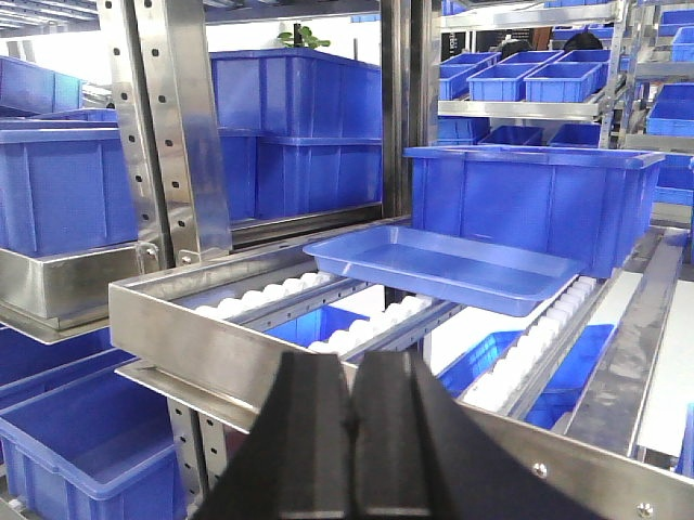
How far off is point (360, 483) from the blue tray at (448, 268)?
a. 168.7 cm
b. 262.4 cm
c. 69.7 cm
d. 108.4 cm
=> c
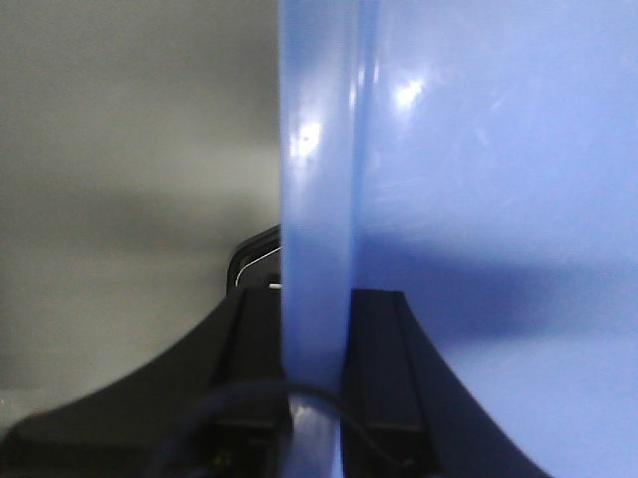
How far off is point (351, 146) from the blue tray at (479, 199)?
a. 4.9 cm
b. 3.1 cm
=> a
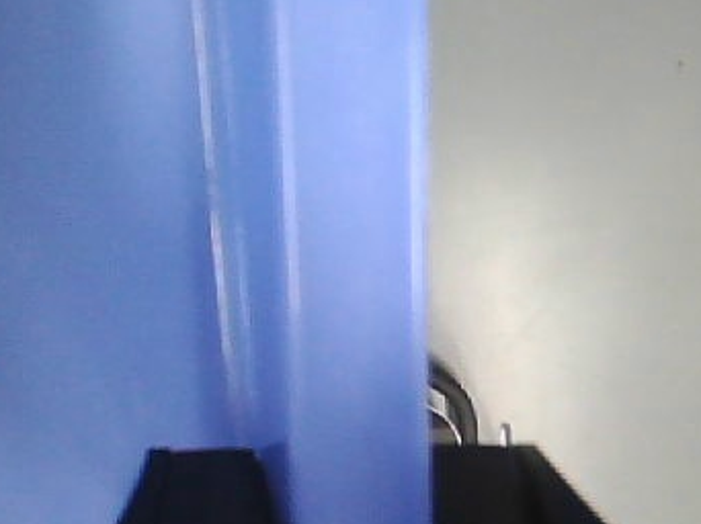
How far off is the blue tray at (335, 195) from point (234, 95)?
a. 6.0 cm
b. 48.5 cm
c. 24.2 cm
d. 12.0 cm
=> a
